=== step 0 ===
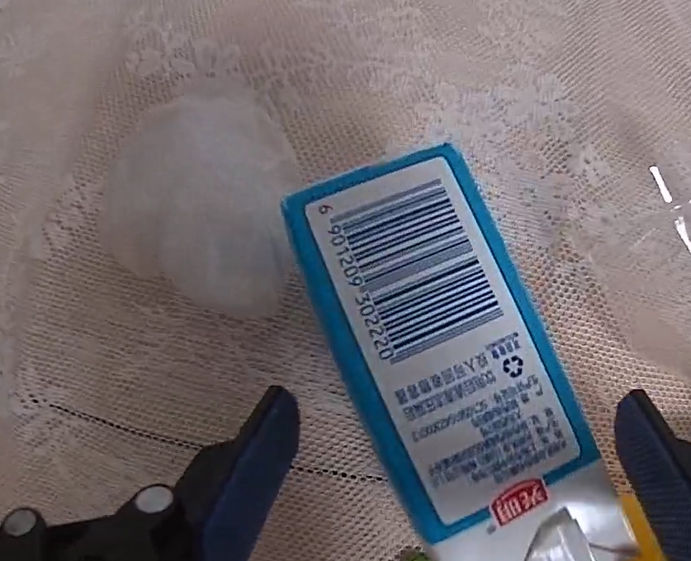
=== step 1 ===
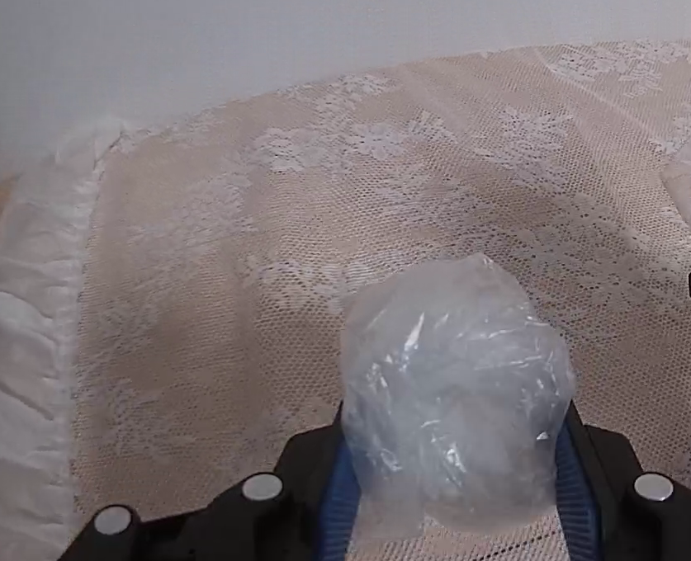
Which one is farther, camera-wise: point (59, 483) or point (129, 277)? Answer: point (129, 277)
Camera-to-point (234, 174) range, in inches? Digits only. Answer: 11.1
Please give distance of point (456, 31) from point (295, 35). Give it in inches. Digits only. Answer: 4.2
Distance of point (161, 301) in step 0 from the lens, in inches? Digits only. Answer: 6.5
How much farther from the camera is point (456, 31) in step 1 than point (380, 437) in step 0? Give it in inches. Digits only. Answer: 8.3
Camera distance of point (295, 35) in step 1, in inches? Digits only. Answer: 11.4
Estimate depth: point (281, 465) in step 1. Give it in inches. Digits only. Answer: 3.5
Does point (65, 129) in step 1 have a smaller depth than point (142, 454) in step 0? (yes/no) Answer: No.
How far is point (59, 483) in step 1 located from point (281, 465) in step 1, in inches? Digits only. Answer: 7.1
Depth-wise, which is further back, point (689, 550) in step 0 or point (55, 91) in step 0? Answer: point (55, 91) in step 0
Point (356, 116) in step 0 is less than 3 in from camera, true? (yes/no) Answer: No.
